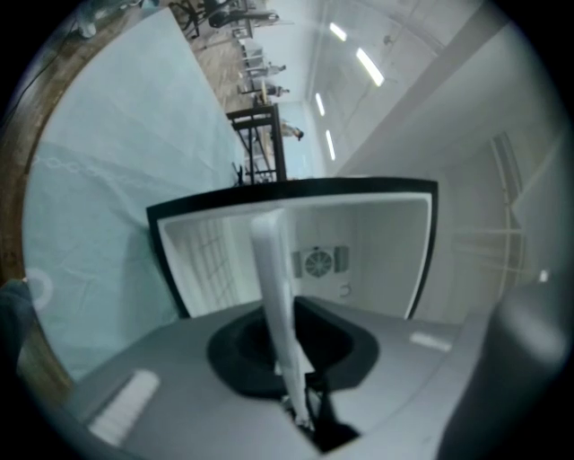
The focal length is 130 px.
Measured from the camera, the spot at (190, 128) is 250 mm away.
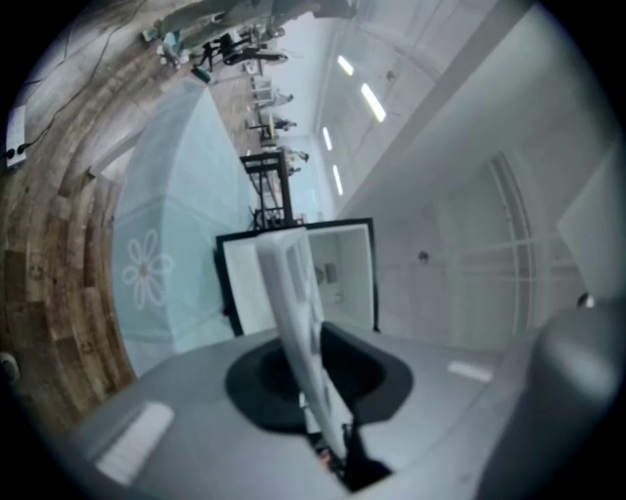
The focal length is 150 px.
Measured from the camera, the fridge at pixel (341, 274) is 625 mm away.
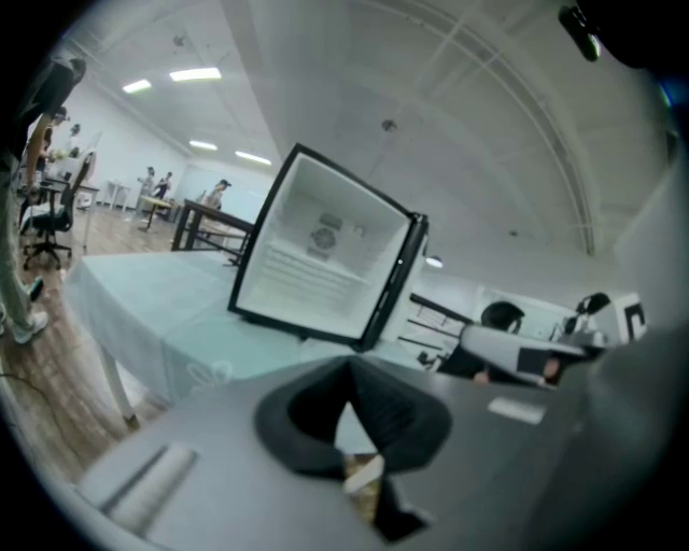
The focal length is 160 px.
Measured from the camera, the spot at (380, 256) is 531 mm away.
